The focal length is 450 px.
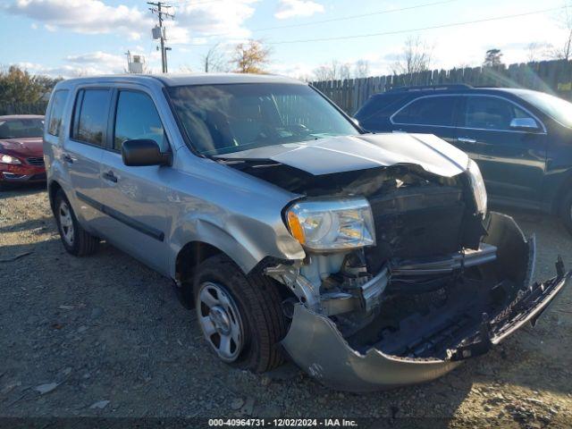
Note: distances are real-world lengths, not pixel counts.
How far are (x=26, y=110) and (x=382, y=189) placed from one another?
27.8 metres

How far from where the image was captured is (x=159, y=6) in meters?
34.1

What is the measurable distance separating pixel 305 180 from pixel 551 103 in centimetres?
483

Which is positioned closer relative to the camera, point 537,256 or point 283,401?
point 283,401

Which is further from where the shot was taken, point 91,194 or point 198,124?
point 91,194

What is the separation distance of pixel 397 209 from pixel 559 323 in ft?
6.09

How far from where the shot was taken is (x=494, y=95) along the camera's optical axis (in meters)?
6.16

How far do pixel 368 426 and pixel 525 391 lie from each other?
1024 mm

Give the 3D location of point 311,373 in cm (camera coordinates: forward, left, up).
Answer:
(234, -13, -82)

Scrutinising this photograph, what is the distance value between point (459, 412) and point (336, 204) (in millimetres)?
1384

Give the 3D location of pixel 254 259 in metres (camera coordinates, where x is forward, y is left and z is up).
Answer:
(2.51, 0.18, -0.25)

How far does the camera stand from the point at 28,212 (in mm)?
7652

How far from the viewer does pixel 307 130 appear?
3.81 m

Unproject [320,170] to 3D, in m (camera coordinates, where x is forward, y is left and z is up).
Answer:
(2.48, -0.19, 0.24)

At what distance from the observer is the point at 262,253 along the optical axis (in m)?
2.47

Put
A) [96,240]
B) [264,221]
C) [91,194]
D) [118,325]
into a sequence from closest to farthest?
[264,221], [118,325], [91,194], [96,240]

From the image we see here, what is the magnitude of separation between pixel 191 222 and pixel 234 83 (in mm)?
1449

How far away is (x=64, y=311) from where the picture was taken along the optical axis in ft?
13.0

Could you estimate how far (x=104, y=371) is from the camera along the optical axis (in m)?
3.08

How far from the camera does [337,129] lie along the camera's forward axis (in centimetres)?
396

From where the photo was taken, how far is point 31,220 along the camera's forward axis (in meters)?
7.14

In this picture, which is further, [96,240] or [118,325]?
[96,240]

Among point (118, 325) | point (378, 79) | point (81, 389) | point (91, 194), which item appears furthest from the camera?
point (378, 79)
